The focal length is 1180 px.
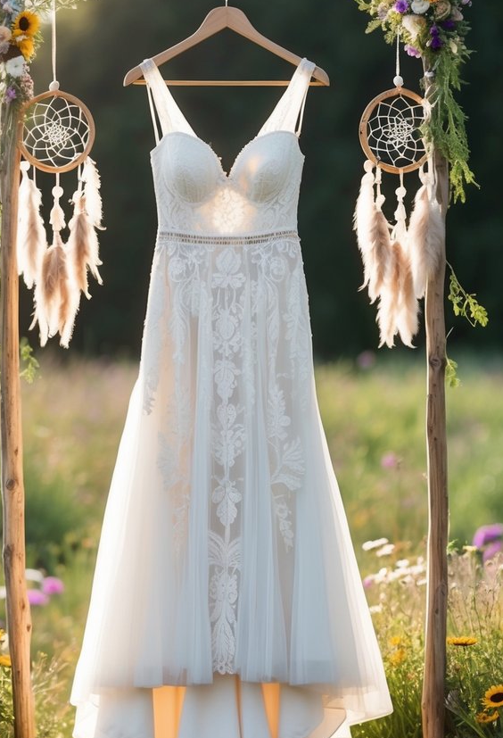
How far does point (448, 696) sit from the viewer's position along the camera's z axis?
12.4 ft

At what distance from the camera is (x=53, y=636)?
535cm

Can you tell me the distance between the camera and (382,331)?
3817 mm

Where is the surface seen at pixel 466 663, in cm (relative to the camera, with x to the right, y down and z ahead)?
(71, 97, 389)

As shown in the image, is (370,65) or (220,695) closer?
(220,695)

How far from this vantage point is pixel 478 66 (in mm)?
14688

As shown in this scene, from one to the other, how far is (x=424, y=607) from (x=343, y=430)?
12.2ft

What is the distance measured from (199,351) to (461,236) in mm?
11584

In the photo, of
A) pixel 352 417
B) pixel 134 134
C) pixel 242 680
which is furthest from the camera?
pixel 134 134

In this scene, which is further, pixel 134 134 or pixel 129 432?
pixel 134 134

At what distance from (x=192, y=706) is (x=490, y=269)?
38.8ft

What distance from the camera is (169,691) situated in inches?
143

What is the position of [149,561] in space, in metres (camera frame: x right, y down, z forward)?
(-0.30, 0.57, 3.48)

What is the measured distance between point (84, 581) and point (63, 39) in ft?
31.5

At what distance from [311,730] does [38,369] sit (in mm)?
5895

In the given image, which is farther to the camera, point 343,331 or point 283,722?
point 343,331

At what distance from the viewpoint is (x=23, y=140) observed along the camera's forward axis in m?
3.70

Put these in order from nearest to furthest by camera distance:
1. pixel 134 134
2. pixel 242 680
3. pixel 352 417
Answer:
pixel 242 680
pixel 352 417
pixel 134 134

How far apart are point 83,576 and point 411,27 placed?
3.29 metres

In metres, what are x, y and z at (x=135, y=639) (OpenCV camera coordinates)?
(-0.34, 0.79, 3.43)

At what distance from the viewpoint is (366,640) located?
141 inches

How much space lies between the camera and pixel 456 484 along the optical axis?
24.8 feet

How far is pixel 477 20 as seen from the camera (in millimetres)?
14631
